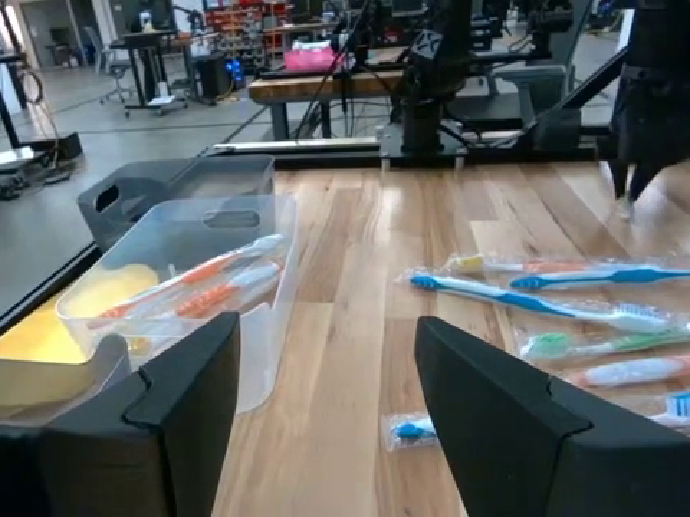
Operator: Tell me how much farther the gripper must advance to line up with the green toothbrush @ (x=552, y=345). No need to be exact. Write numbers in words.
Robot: Eighteen centimetres.
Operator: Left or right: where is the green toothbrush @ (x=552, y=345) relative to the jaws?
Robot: Right.
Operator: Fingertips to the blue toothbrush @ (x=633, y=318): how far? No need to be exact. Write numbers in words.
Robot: Thirty-two centimetres.
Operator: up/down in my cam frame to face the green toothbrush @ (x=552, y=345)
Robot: Down.
